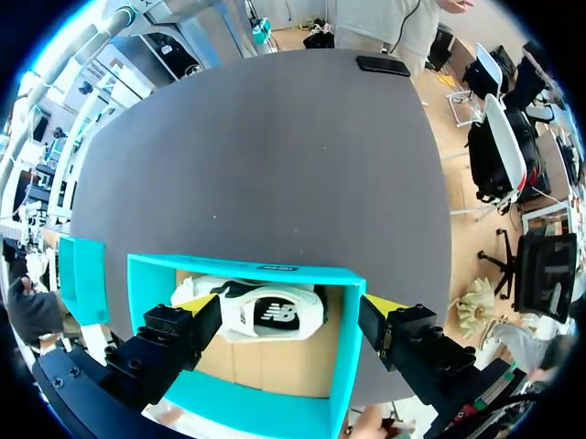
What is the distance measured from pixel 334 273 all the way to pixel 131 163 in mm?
703

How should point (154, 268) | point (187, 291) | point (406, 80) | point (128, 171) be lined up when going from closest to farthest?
1. point (187, 291)
2. point (154, 268)
3. point (406, 80)
4. point (128, 171)

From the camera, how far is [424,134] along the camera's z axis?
339 millimetres

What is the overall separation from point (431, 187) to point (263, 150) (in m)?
0.37

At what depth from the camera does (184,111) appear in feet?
1.50

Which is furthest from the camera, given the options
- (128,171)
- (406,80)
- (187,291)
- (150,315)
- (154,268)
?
(128,171)

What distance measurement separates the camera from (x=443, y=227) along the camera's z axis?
307 mm

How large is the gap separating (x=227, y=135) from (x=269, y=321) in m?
0.41

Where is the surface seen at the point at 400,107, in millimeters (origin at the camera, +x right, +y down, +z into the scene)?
(269, -287, 357)

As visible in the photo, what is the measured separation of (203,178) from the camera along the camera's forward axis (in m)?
0.40

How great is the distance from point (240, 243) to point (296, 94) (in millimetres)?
376

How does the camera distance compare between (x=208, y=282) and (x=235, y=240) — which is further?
(x=235, y=240)

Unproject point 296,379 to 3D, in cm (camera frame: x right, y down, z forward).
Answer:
(1.0, 31.5, 30.0)

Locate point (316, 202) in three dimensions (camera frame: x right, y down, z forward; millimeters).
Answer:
(46, -40, 354)

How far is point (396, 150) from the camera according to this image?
0.34 meters

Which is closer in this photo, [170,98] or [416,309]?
[416,309]

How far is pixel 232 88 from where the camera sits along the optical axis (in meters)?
0.44

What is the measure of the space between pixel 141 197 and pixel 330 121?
54.4 centimetres

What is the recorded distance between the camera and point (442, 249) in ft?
0.99

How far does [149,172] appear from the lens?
0.44 meters

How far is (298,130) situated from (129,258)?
1.374 ft

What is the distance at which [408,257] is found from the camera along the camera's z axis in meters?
0.31

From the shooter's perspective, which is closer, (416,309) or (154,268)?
(416,309)
